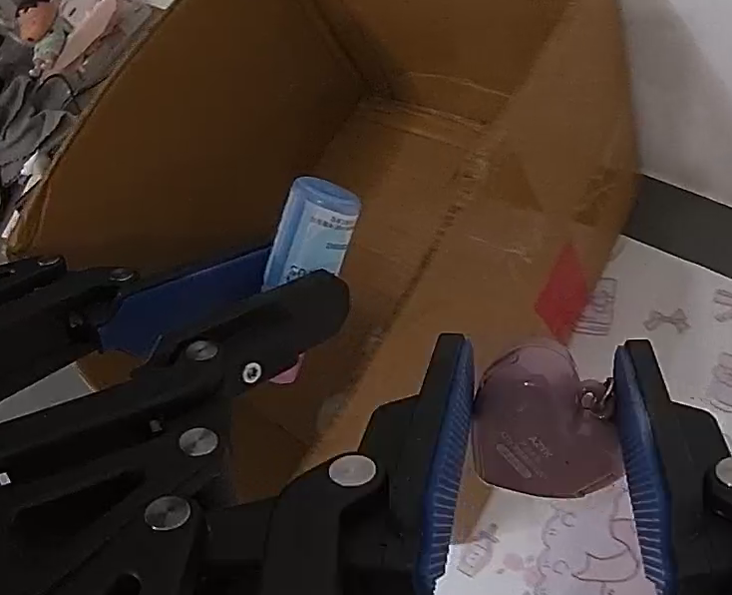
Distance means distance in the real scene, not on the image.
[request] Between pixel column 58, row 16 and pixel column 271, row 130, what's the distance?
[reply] 0.772 metres
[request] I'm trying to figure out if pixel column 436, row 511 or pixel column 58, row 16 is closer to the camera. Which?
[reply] pixel column 436, row 511
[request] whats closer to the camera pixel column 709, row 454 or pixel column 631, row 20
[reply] pixel column 709, row 454
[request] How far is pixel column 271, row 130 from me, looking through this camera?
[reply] 0.484 metres
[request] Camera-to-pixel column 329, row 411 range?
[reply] 0.448 metres
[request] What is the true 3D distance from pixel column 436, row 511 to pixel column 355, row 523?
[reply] 0.011 metres
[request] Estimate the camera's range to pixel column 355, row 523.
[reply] 0.079 metres
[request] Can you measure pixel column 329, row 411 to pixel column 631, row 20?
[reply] 0.330 metres
